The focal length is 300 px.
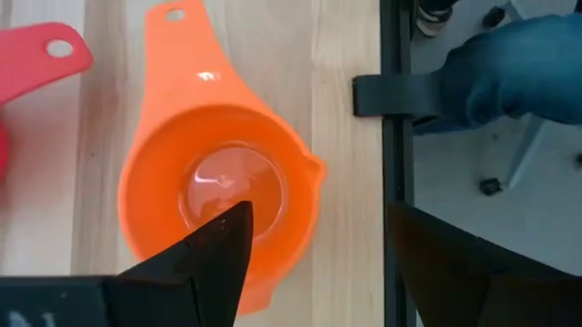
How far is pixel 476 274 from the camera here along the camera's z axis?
2.39 inches

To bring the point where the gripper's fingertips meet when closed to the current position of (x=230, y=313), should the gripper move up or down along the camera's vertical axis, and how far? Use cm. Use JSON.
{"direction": "down", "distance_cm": 2.2}

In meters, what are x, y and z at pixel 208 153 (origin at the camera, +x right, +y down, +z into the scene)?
(-0.049, -0.007, 0.170)

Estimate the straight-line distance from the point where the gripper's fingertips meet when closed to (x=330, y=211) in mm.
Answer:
75

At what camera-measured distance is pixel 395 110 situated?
0.603ft

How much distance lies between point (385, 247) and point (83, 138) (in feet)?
0.64

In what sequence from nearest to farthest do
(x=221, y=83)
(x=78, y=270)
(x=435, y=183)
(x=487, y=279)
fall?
(x=487, y=279) → (x=221, y=83) → (x=78, y=270) → (x=435, y=183)

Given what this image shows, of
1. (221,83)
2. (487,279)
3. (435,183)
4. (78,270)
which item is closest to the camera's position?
(487,279)

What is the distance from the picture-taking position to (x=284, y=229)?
164mm

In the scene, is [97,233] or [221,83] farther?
[97,233]

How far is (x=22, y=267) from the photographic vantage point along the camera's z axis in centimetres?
16.8

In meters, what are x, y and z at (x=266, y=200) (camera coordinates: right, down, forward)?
(-0.016, 0.020, 0.173)

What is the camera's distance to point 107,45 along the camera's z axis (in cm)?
18.0

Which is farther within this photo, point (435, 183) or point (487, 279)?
point (435, 183)

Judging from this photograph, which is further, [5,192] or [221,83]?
[5,192]

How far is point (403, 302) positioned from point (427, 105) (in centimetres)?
12.5

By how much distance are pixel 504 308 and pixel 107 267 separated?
0.629 ft

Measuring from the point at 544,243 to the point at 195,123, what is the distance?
3.442 ft

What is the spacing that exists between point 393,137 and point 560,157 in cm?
96.2

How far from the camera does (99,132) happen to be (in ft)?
0.58

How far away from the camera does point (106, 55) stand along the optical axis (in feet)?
0.59

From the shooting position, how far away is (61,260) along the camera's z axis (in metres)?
0.17

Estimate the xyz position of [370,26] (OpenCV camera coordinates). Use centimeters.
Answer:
(5.1, -9.2, 19.3)

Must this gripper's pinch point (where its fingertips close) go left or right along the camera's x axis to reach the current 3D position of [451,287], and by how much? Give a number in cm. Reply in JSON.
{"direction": "right", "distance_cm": 2.7}

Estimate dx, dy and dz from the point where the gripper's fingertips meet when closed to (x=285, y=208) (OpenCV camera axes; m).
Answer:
(-0.015, 0.005, 0.061)

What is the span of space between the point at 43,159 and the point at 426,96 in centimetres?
23.8

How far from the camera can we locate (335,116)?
0.19 meters
